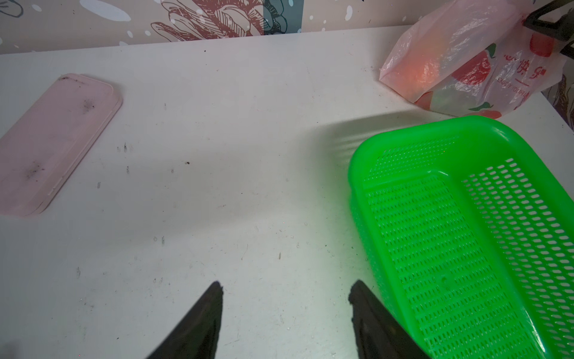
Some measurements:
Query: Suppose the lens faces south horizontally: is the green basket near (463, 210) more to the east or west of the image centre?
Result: West.
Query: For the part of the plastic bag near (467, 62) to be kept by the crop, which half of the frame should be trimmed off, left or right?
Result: Left.
